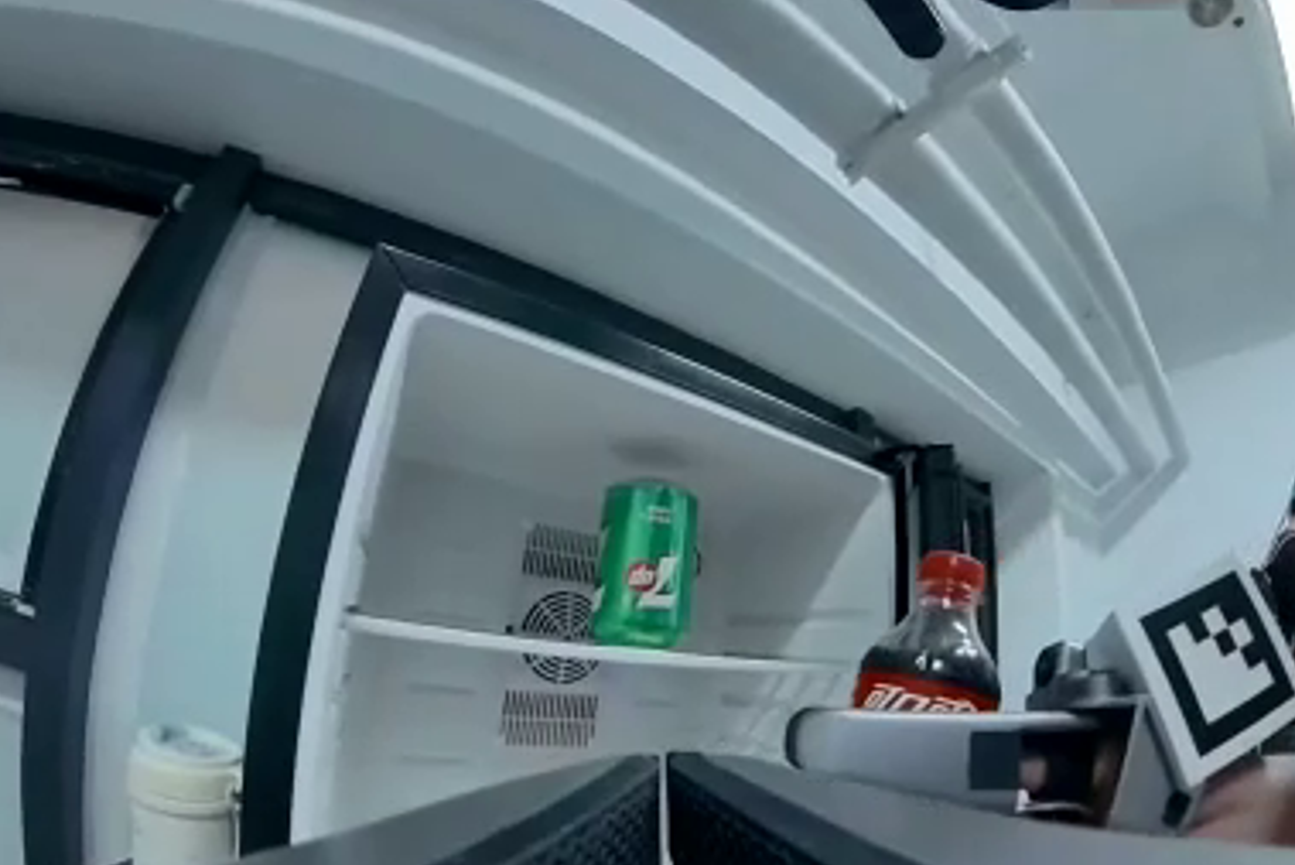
For my lab report, what is the width of the green can at x=647, y=552, in millimetres?
Answer:
Approximately 59 mm.
what is distance of the green can at x=647, y=552 to the camera
Give it in millimetres.
Answer:
Approximately 322 mm.
Let me know the length of the green can at x=647, y=552. Give it in millimetres.
Answer:
Approximately 105 mm.
Can you tell how far the bottle at x=934, y=661 is from the camera, in millimetres?
Answer:
Approximately 179 mm.
